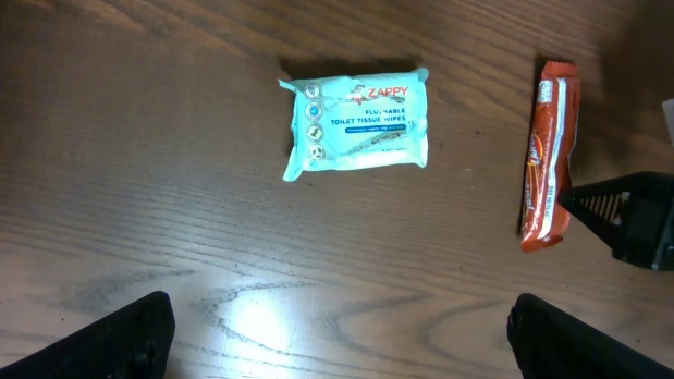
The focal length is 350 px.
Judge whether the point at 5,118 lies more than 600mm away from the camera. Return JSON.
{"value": false}
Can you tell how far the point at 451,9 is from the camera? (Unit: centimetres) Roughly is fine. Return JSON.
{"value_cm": 31}
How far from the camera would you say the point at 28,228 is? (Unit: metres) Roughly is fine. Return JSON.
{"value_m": 0.27}
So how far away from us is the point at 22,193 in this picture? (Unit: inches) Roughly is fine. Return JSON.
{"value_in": 10}
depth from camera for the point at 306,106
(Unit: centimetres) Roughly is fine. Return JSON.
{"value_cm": 26}
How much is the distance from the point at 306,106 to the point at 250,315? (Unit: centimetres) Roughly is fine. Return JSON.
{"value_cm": 19}
